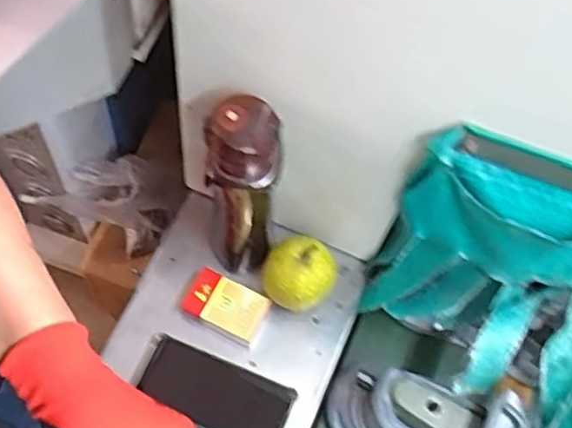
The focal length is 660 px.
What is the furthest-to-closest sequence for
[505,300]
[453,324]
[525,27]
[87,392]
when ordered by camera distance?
[453,324]
[505,300]
[525,27]
[87,392]

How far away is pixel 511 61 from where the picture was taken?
49.9 cm

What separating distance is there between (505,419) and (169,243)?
41.1 cm

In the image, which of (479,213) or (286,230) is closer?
(479,213)

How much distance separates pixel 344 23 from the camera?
1.799 ft

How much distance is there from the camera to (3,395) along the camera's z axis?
1.572 feet

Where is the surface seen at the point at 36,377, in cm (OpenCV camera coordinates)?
(-15.2, 10.0, 37.9)

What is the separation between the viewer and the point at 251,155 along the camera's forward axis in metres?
0.559

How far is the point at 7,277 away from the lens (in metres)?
0.388

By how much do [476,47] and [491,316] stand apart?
266 mm

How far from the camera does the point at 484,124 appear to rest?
1.821 feet

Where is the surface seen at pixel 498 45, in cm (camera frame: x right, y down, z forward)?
(14.7, -11.6, 49.5)

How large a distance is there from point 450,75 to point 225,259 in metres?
0.333

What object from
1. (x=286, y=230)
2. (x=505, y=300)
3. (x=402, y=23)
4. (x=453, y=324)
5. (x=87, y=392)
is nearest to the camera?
(x=87, y=392)

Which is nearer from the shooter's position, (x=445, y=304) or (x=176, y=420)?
(x=176, y=420)

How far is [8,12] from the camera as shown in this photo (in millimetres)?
524

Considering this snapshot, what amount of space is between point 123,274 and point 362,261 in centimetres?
47.6

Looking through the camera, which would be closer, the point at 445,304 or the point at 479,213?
the point at 479,213

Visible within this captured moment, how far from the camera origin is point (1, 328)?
38.9 centimetres

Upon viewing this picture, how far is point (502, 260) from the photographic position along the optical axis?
609 mm

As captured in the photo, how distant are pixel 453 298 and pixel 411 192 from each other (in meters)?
0.142

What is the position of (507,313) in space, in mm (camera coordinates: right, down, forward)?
(211, 99, 649)

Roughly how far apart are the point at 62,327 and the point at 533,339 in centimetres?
53.5
